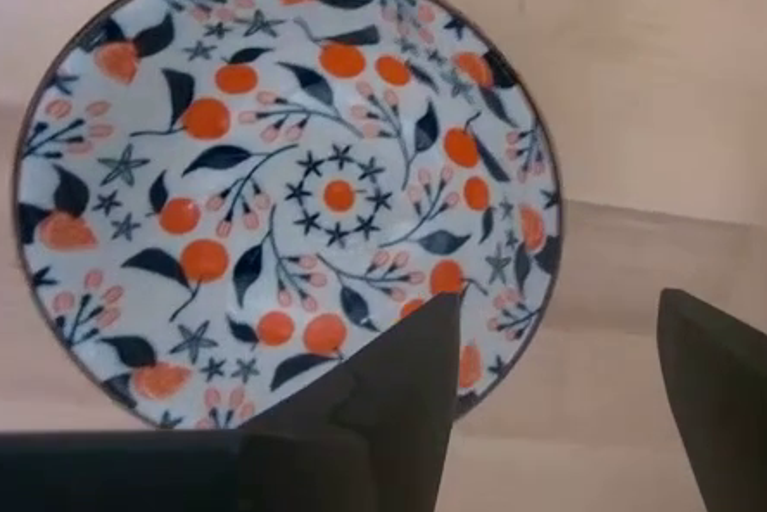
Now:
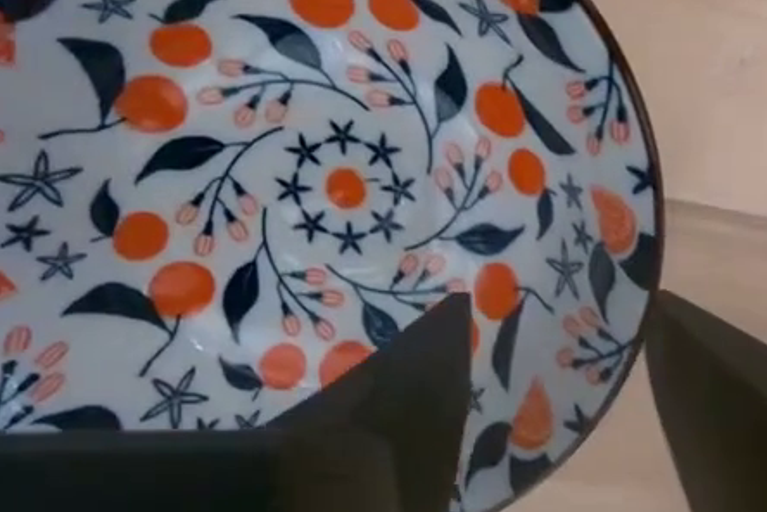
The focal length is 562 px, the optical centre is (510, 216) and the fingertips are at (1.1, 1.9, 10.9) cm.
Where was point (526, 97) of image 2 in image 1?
[479, 140]
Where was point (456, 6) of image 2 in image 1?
[438, 75]
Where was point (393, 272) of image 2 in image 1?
[367, 263]
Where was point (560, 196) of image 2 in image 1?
[498, 211]
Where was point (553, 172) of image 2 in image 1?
[495, 194]
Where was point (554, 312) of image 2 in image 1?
[487, 294]
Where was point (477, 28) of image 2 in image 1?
[451, 91]
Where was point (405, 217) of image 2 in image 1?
[381, 221]
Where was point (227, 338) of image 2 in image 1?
[234, 302]
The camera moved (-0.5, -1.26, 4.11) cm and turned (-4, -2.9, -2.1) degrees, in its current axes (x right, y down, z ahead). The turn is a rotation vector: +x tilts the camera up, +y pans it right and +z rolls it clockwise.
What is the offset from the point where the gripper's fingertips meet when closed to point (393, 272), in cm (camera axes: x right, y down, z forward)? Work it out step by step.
Match in image 1: (367, 263)
Lens distortion: small
With the camera's turn undone = (367, 263) rotated by (4, 2.9, 2.1) degrees = (396, 219)
Disparity in y = 219 - 272 = -53 px
Pixels from centre = 219 - 216 = 3 px
Depth = (focal length * move down - pixels from centre * move ahead) / disparity = (562 * (-1.26) - 3 * 4.11) / (-53) = (-708.12 - 12.33) / (-53) = -720.45 / (-53) = 13.6 cm
Right of the camera = (x - centre x) * depth / focal length = (393 - 510) * 13.6 / 562 = -2.8 cm
Down from the camera = (y - centre y) * depth / focal length = (272 - 216) * 13.6 / 562 = 1.4 cm
From the fingertips = (right, down, depth) - fingertips = (-2.8, 1.4, 13.6) - (1.1, 1.9, 10.9) = (-3.9, -0.5, 2.7) cm
Between the fingers? no
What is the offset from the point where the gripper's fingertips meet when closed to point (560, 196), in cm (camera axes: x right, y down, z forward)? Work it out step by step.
Match in image 1: (498, 211)
Lens distortion: small
With the camera's turn undone = (498, 211) rotated by (4, 2.9, 2.1) degrees = (527, 172)
Disparity in x = 527 - 560 = -33 px
Pixels from centre = 527 - 510 = 17 px
Depth = (focal length * move right - pixels from centre * move ahead) / disparity = (562 * (-0.5) - 17 * 4.11) / (-33) = (-281 - 69.87) / (-33) = -350.87 / (-33) = 10.6 cm
Right of the camera = (x - centre x) * depth / focal length = (560 - 510) * 10.6 / 562 = 0.9 cm
Down from the camera = (y - centre y) * depth / focal length = (196 - 216) * 10.6 / 562 = -0.4 cm
From the fingertips = (right, down, depth) - fingertips = (0.9, -0.4, 10.6) - (1.1, 1.9, 10.9) = (-0.2, -2.3, -0.3) cm
Between the fingers? no
